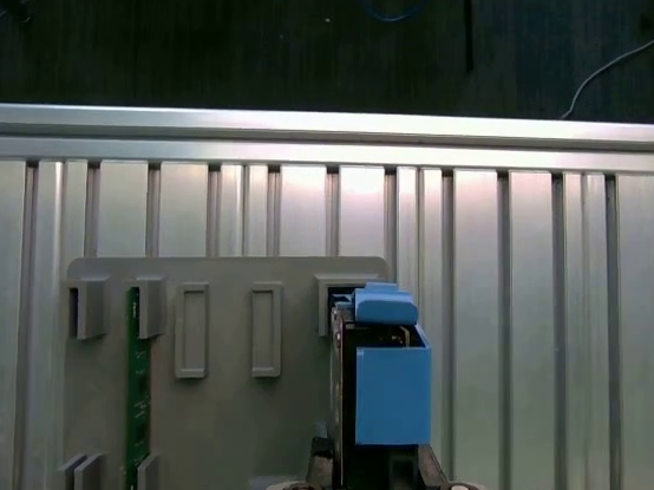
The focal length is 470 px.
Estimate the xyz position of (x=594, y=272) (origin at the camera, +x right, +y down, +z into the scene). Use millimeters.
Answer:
(190, 19, 321)

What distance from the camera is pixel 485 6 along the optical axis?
1197 mm

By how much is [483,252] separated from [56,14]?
1272 mm

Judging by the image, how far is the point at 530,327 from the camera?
0.318 meters

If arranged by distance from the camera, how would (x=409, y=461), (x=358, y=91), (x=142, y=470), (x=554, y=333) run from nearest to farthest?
1. (x=409, y=461)
2. (x=142, y=470)
3. (x=554, y=333)
4. (x=358, y=91)

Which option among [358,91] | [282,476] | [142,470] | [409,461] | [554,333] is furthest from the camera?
[358,91]

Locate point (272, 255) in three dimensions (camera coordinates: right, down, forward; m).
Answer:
(-0.036, 0.007, 0.315)

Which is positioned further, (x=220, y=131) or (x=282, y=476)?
(x=220, y=131)

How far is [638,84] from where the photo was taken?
1.200 meters

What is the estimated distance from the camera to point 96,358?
0.297 m

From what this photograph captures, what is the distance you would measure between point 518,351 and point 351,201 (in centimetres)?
15.6

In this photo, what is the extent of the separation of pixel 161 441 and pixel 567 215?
312mm

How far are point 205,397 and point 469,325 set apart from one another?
180 millimetres

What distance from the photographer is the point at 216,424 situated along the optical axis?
29.5 cm

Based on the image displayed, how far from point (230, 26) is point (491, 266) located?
1075 mm

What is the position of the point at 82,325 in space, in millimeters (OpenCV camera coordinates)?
(-143, 47, 275)

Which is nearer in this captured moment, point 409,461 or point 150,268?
point 409,461

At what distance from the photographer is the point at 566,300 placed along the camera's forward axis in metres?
0.320

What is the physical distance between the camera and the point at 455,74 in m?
1.178

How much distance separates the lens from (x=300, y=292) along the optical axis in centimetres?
30.1

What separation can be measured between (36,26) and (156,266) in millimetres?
1177

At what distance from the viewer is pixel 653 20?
121.8 cm
